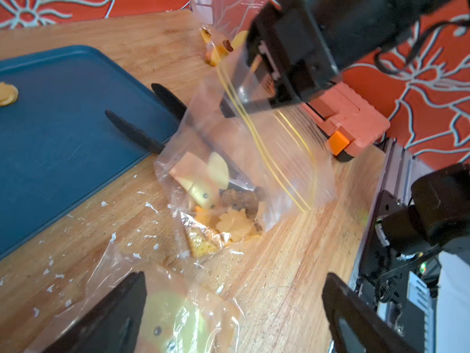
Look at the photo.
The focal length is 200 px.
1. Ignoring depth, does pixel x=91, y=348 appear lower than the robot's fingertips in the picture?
Yes.
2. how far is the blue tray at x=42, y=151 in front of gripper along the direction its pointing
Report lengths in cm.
Close to 17.7 centimetres.
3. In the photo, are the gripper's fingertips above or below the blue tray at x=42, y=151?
The gripper's fingertips appear below the blue tray at x=42, y=151 in the photo.
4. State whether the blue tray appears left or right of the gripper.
Left.
